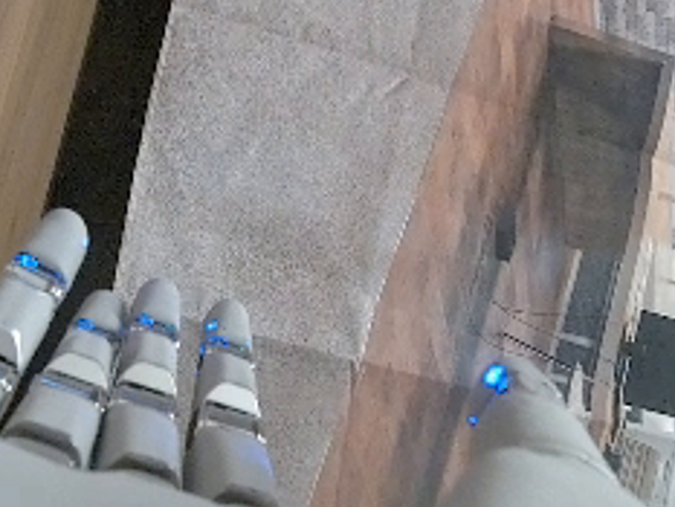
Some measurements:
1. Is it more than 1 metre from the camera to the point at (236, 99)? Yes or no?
no
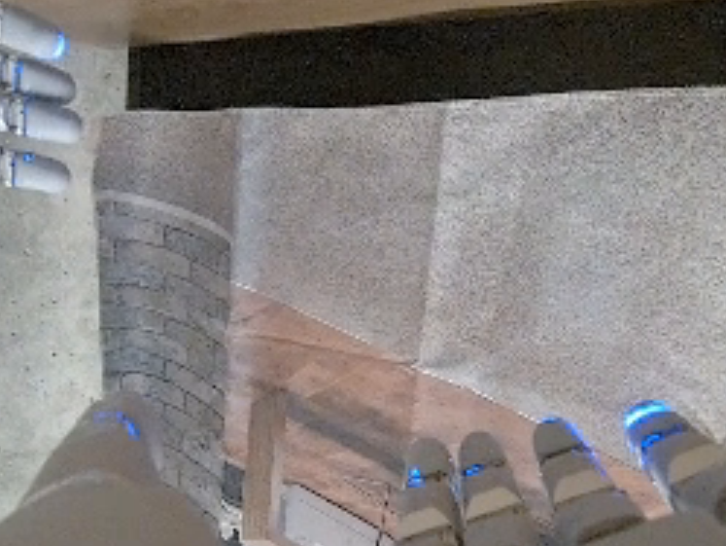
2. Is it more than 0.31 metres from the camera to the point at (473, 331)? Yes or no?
yes
